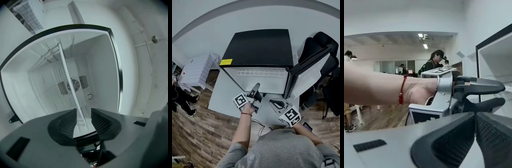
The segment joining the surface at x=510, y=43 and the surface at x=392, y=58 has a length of 492 cm.
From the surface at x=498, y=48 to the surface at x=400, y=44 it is 466 cm.
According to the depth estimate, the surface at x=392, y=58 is 466 cm from the camera.
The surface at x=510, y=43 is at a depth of 21 cm.
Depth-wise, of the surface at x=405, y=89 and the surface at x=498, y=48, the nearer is the surface at x=405, y=89.
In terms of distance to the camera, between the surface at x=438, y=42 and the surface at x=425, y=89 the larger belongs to the surface at x=438, y=42.
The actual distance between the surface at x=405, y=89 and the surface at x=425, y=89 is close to 4 cm.
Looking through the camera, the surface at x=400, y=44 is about 443 cm away.
